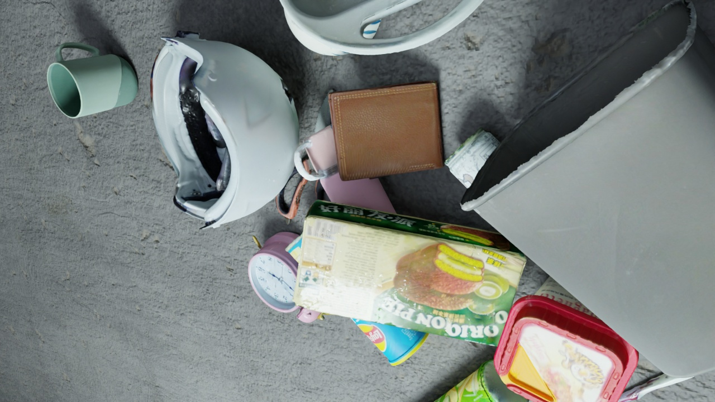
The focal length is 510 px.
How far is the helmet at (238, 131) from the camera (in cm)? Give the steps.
Edges: (218, 41), (218, 227)
Real size parallel to the image plane ≈ 23.6 cm
Size in the image = 227 - 41 = 186 px
Distance from the camera = focal length × real size / size in the image = 510 × 23.6 / 186 = 64.7 cm
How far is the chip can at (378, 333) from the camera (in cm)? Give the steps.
Edges: (285, 249), (416, 351)
Real size parallel to the image plane ≈ 22.1 cm
Size in the image = √((416 - 285)² + (351 - 249)²) = 166 px
Distance from the camera = focal length × real size / size in the image = 510 × 22.1 / 166 = 67.9 cm
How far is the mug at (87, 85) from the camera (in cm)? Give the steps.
Edges: (46, 79), (137, 79)
Real size parallel to the image plane ≈ 14.3 cm
Size in the image = 137 - 46 = 91 px
Distance from the camera = focal length × real size / size in the image = 510 × 14.3 / 91 = 80.1 cm
